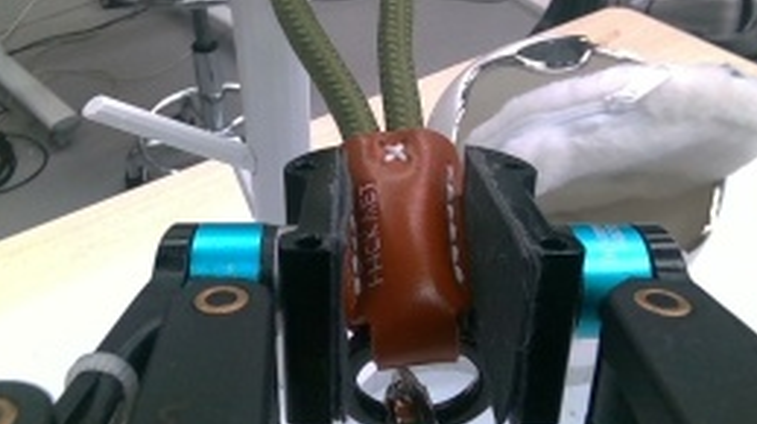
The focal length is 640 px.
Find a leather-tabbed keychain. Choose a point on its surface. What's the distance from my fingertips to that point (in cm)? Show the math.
Where the fingertips would meet: at (406, 234), depth: about 11.2 cm
Leather-tabbed keychain: at (404, 279), depth: about 9.8 cm
Forward = object depth - fingertip depth = 9.8 - 11.2 = -1.4 cm
Right of the fingertips: about -0.2 cm
Down from the fingertips: about 0.6 cm
Total distance = sqrt(forward^2 + right^2 + down^2) = sqrt((-1.4)^2 + (-0.2)^2 + 0.6^2) = 1.5 cm
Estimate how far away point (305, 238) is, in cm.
8.4
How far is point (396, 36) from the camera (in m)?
0.129
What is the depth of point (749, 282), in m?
0.348
